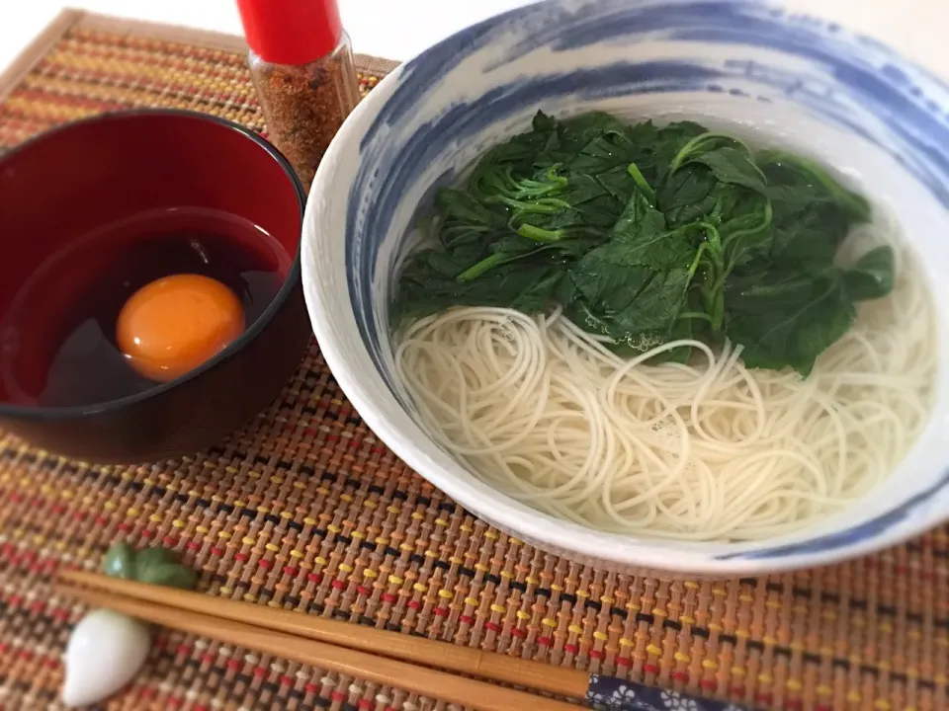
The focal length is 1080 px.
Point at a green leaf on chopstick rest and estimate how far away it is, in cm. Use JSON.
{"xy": [148, 566], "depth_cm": 28.3}
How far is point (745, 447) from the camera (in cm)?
30.0
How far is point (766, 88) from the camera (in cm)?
32.4
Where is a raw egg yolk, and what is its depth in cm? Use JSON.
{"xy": [177, 325], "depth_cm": 31.4}
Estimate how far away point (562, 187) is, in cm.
31.9
